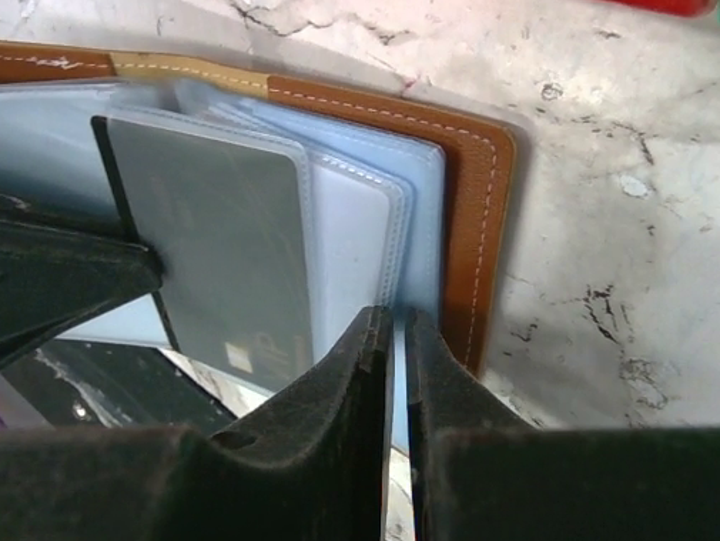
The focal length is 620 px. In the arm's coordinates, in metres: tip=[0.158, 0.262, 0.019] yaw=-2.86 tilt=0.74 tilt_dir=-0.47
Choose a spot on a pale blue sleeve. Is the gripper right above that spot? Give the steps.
Pale blue sleeve: at (418, 241)
Where the gripper would land: (422, 305)
Offset right in the picture ≈ 0.006 m
Offset up in the picture ≈ 0.022 m
Picture right, in the arm's axes = (cos(yaw), sin(yaw)) = (cos(-2.86), sin(-2.86)) = (-0.961, -0.278)
Picture up, in the arm's axes = (-sin(yaw), cos(yaw)) = (0.278, -0.961)
Move = offset right · picture right + offset up · picture up = 0.006 · (-0.961, -0.278) + 0.022 · (0.278, -0.961) = (0.000, -0.023) m
Goal = tip + move = (0.158, 0.262) + (0.000, -0.023) = (0.158, 0.239) m
Length of the move = √(0.000² + (-0.023)²) = 0.023 m
Lined up (within 0.02 m)? 0.023 ≥ 0.02, so no
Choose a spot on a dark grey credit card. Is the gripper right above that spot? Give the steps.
Dark grey credit card: at (218, 241)
Where the gripper would land: (422, 305)
Offset right in the picture ≈ -0.048 m
Offset up in the picture ≈ 0.014 m
Picture right, in the arm's axes = (cos(yaw), sin(yaw)) = (cos(-2.86), sin(-2.86)) = (-0.961, -0.278)
Picture up, in the arm's axes = (-sin(yaw), cos(yaw)) = (0.278, -0.961)
Move = offset right · picture right + offset up · picture up = -0.048 · (-0.961, -0.278) + 0.014 · (0.278, -0.961) = (0.050, 0.000) m
Goal = tip + move = (0.158, 0.262) + (0.050, 0.000) = (0.208, 0.262) m
Length of the move = √(0.050² + 0.000²) = 0.050 m
Lined up (within 0.02 m)? 0.050 ≥ 0.02, so no
